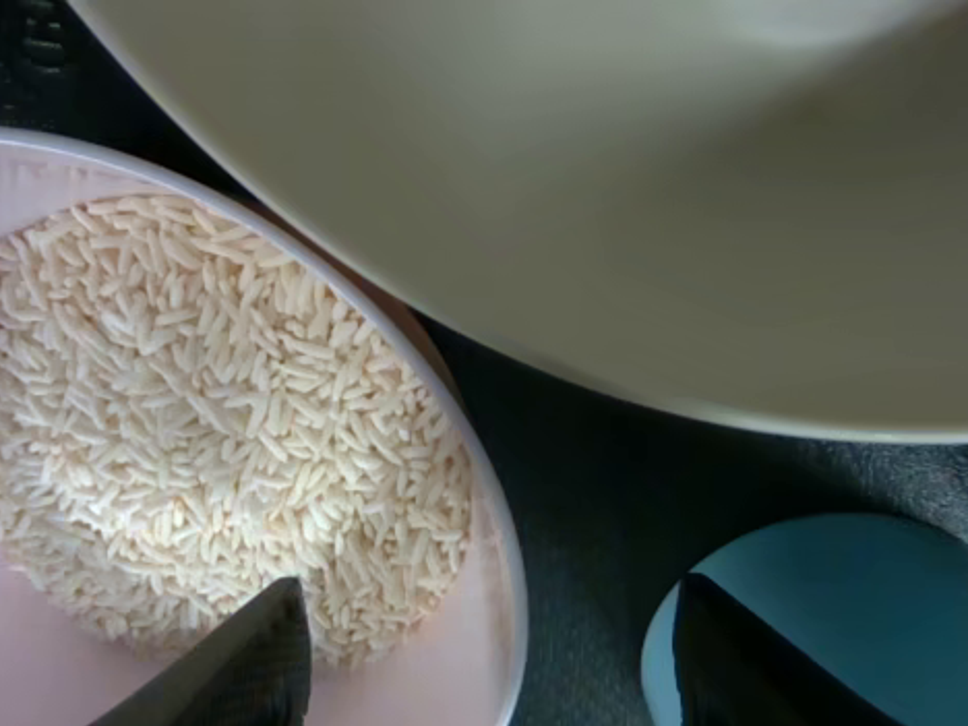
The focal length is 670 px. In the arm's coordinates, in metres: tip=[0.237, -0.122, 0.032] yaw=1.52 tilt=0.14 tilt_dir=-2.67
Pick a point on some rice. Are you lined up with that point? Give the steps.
Rice: at (207, 447)
Where the gripper would land: (498, 542)
Gap right in the image ≈ -0.049 m
Gap up in the image ≈ 0.015 m
Image right, in the arm's axes = (cos(yaw), sin(yaw)) = (cos(1.52), sin(1.52)) = (0.051, 0.999)
Image up, in the arm's axes = (-sin(yaw), cos(yaw)) = (-0.999, 0.051)
Move = gap right × image right + gap up × image up = -0.049 × (0.051, 0.999) + 0.015 × (-0.999, 0.051) = (-0.017, -0.048) m
Goal = tip + move = (0.237, -0.122) + (-0.017, -0.048) = (0.220, -0.170) m
Distance to move = √((-0.017)² + (-0.048)²) = 0.051 m
Lined up (within 0.02 m)? 0.051 ≥ 0.02, so no
